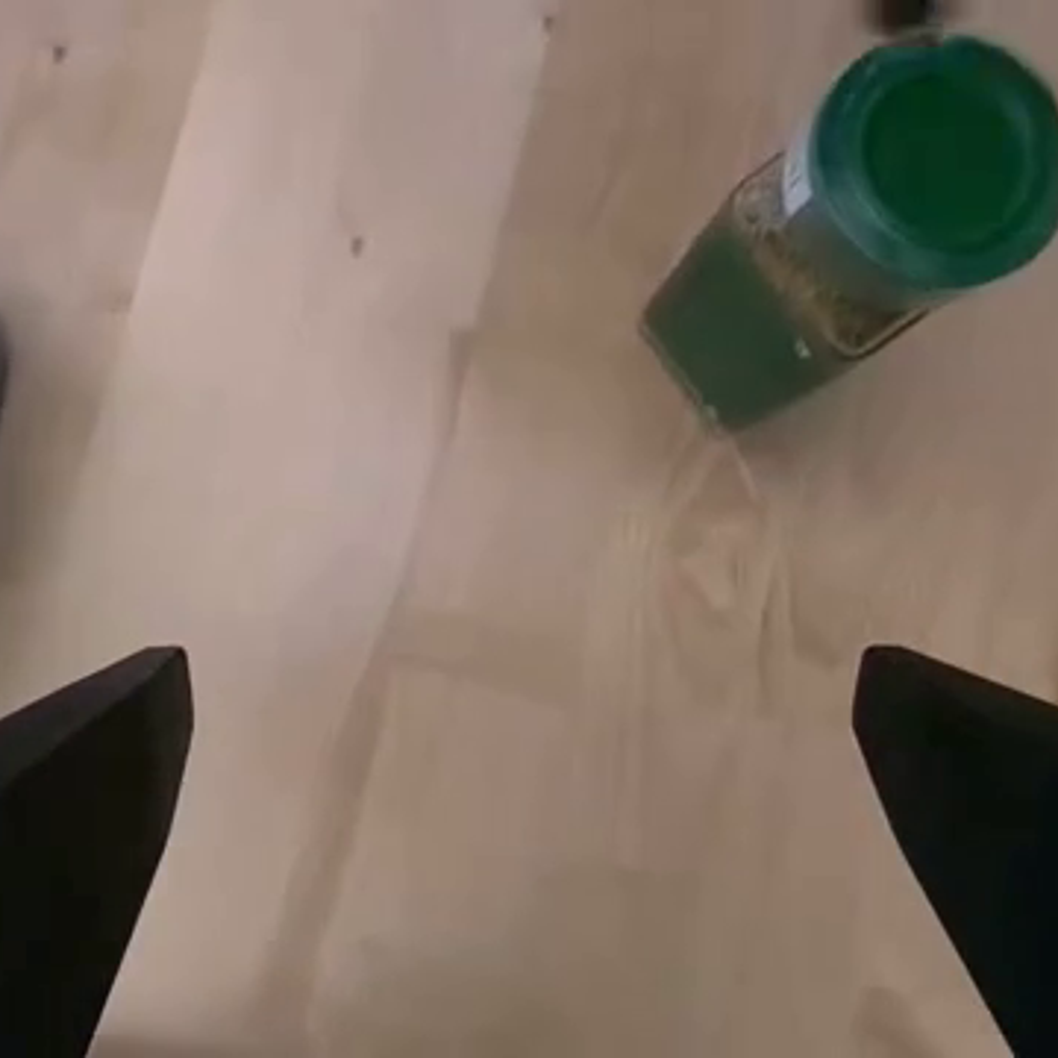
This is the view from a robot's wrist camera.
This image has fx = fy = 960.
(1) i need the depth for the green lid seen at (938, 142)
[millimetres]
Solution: From the lens, the green lid seen at (938, 142) is about 156 millimetres away.
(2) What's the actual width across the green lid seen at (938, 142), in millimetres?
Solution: The real width of the green lid seen at (938, 142) is roughly 43 millimetres.
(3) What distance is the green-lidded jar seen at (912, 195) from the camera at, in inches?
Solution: Relative to the camera, the green-lidded jar seen at (912, 195) sits at a depth of 6.1 inches.
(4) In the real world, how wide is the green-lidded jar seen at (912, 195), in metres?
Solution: The width across the green-lidded jar seen at (912, 195) works out to 0.037 metres.
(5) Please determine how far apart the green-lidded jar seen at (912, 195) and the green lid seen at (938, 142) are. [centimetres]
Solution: The vector from the green-lidded jar seen at (912, 195) to the green lid seen at (938, 142) has a length of 1.0 centimetres.
